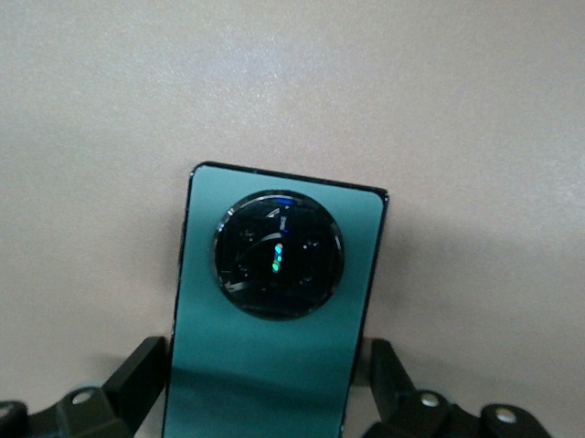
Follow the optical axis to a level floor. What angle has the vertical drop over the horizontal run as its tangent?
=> 83 deg
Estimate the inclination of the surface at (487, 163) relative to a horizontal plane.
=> 0 deg
